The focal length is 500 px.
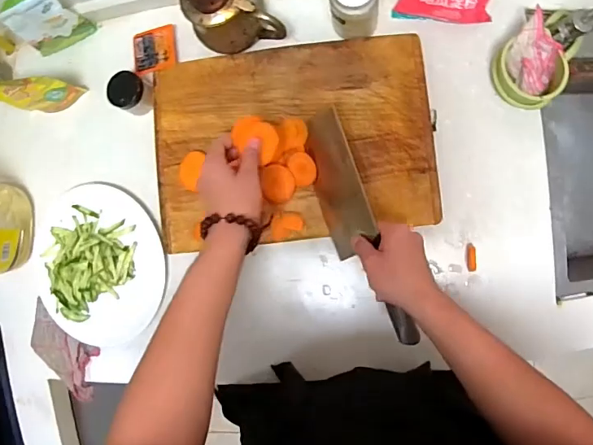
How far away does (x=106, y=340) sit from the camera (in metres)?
0.74

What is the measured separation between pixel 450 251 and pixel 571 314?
0.706 ft

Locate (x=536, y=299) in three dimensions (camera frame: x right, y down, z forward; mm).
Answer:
(340, 113, 650)

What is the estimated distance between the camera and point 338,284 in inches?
27.28

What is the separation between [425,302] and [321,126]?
10.35 inches

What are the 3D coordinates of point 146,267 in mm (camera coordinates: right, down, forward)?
(-223, 67, 714)

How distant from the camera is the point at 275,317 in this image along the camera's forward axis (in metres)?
0.70

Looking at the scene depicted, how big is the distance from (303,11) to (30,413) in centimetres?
81.9

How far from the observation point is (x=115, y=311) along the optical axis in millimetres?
727

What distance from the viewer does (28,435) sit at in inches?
30.28

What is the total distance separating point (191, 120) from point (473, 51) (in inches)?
16.48

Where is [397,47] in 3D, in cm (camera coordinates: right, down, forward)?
(13.7, -24.6, 66.2)

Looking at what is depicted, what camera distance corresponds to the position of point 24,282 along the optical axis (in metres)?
0.75

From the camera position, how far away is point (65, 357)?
734 mm

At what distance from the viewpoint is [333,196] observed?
0.63 m

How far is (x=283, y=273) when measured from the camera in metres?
0.71
